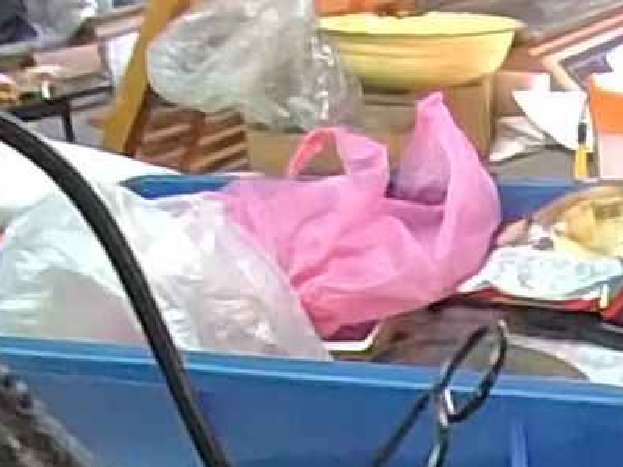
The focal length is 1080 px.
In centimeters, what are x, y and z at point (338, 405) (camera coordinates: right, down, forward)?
(1.1, 7.0, 44.5)

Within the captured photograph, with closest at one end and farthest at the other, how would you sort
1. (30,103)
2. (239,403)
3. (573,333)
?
(239,403), (573,333), (30,103)

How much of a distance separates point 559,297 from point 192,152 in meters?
0.764

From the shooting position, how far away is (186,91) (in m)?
0.890

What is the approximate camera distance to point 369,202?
0.640 meters

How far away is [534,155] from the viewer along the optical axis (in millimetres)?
998

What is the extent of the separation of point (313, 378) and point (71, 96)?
1917 millimetres

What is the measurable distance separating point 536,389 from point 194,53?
0.563 m

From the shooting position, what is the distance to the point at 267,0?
0.916m

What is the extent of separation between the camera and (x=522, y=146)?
998 mm

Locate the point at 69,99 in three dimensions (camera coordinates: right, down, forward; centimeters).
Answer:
(-49.8, -27.7, 226.0)

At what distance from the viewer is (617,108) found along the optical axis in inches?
24.37

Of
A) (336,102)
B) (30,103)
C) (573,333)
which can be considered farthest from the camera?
(30,103)

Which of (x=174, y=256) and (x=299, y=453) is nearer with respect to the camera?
(x=299, y=453)

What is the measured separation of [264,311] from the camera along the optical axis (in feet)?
1.782

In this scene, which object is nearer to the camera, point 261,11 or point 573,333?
point 573,333

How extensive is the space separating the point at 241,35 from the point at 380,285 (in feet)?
1.238

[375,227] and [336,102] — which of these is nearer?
[375,227]

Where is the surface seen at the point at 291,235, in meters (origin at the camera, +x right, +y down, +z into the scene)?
(-0.012, 0.001, 0.639)

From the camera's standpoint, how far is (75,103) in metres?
2.238

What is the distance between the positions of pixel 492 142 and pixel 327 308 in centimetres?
47.7

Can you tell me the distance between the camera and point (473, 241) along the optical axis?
2.112ft

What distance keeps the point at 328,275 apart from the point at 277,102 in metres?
0.354
